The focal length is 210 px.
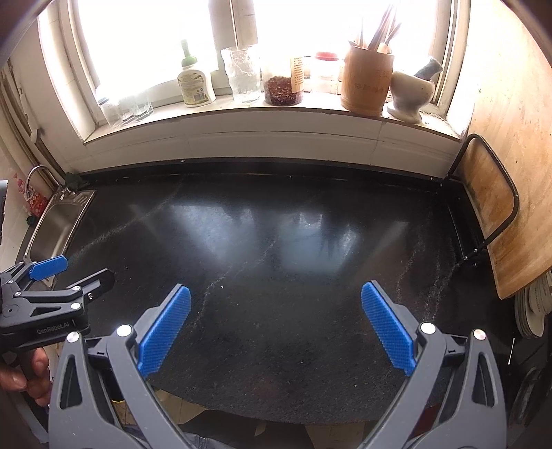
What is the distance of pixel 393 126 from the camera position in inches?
13.90

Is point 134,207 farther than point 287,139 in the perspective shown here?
Yes

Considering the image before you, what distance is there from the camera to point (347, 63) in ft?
0.916

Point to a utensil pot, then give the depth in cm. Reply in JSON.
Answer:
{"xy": [368, 81], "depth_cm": 28.1}

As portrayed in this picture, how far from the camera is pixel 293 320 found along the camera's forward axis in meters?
0.322

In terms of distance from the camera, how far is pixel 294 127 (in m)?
0.406

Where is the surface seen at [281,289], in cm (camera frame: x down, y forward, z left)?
(10.7, 35.2, -0.7)

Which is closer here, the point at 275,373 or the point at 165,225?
the point at 275,373

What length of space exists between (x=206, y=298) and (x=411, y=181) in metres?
0.528

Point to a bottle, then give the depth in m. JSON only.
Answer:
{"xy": [194, 83], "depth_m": 0.354}

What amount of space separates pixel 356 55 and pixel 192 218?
1.525 feet

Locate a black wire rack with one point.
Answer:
(515, 198)

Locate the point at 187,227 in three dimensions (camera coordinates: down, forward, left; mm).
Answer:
(1, 435, 196)

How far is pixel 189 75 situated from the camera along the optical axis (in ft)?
1.114

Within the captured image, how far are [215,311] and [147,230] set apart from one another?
0.869 feet

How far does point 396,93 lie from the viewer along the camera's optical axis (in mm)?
306

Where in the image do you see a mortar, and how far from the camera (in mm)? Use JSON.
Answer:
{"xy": [412, 93], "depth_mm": 278}

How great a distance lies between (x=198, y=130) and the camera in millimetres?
431

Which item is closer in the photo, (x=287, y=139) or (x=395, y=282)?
(x=395, y=282)

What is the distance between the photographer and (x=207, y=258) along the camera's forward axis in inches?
15.42

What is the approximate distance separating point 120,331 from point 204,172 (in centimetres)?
51.1
